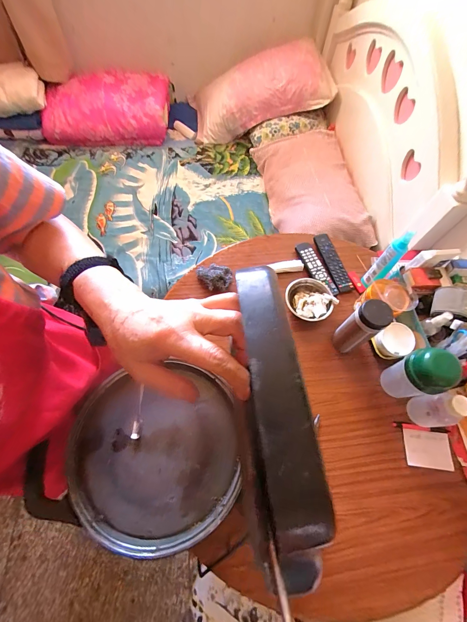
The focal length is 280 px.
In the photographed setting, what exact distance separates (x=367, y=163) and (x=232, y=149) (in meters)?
0.603

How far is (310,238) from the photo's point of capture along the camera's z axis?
818 millimetres

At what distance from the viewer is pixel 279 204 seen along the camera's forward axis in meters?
1.131

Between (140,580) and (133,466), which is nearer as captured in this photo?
(133,466)

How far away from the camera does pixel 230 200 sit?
121.3 centimetres

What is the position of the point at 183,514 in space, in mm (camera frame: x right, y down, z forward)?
(-91, 370, 503)

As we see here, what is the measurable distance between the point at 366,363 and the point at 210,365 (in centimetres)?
59.7

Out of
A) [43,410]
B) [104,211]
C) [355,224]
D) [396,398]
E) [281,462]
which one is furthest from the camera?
[104,211]

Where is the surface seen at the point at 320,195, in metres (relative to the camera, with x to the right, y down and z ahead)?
(0.339, -0.451, 1.080)

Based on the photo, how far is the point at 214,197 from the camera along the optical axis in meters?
1.224

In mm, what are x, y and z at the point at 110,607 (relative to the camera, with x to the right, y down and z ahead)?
(-437, 1051, 978)

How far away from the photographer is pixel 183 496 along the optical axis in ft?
1.688

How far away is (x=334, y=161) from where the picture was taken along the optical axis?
3.489ft

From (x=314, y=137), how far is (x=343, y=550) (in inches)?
51.43

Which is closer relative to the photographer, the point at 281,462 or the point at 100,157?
the point at 281,462

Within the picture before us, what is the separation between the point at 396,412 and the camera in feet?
2.091

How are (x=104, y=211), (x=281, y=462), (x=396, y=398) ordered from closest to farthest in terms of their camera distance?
(x=281, y=462), (x=396, y=398), (x=104, y=211)

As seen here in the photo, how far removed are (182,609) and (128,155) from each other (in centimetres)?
186.8

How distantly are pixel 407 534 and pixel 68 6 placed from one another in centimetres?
198.6

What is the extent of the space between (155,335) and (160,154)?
4.265 feet

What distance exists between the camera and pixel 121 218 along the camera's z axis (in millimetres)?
1169

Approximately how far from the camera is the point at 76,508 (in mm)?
487
